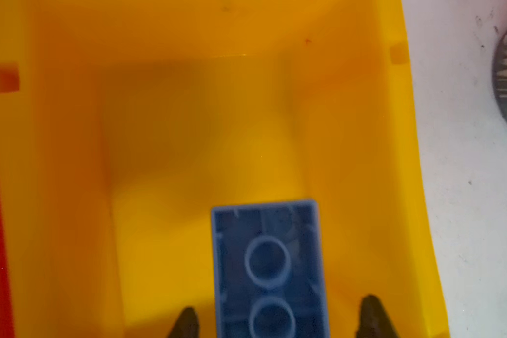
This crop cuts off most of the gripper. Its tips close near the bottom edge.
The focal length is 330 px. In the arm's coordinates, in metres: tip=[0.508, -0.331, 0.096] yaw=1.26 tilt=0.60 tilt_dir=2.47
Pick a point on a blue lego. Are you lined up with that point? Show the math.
Blue lego: at (264, 242)
Where the gripper would land, going straight down: (246, 333)
Gap right in the picture: about 0.005 m
Gap up in the picture: about 0.025 m
Picture right, in the arm's axes = (cos(yaw), sin(yaw)) = (cos(1.26), sin(1.26)) = (0.306, 0.952)
Picture up, in the arm's axes = (-sin(yaw), cos(yaw)) = (-0.952, 0.306)
Move = gap right * picture right + gap up * picture up = 0.005 * (0.306, 0.952) + 0.025 * (-0.952, 0.306) = (-0.022, 0.012) m
Target = tip + move = (0.508, -0.331) + (-0.022, 0.012) = (0.486, -0.319) m
Length of the move = sqrt((-0.022)^2 + 0.012^2) = 0.025 m
Lined up (within 0.02 m)? 0.025 >= 0.02, so no
